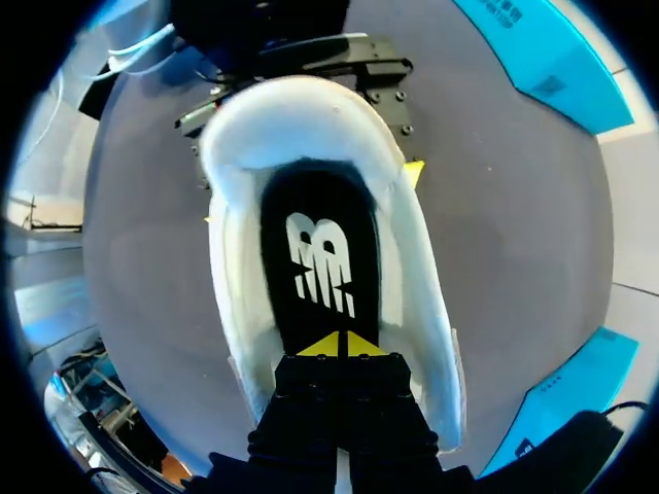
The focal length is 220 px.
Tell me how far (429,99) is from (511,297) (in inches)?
7.86

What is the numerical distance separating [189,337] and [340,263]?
6.69 inches

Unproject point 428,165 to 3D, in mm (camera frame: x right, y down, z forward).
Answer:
(66, -69, 150)

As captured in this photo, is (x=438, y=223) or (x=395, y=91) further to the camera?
(x=438, y=223)

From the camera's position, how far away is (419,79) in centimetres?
14.2

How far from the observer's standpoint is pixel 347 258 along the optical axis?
107 millimetres

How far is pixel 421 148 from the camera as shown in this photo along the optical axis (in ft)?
0.488

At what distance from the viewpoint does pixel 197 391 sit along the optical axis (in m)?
0.163

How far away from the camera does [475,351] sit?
16.5 centimetres

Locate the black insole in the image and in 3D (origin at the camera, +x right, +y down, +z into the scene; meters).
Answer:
[314,257], at (-0.015, 0.002, 0.109)

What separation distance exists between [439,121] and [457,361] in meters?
0.215

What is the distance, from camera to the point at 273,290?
110 mm

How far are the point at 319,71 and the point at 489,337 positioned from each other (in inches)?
9.65

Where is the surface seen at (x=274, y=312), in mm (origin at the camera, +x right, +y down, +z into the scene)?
(-38, 32, 110)

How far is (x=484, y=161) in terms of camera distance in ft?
0.492

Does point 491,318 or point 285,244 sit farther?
point 491,318

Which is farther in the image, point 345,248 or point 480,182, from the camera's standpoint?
point 480,182

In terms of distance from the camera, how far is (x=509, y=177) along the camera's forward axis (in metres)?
0.151
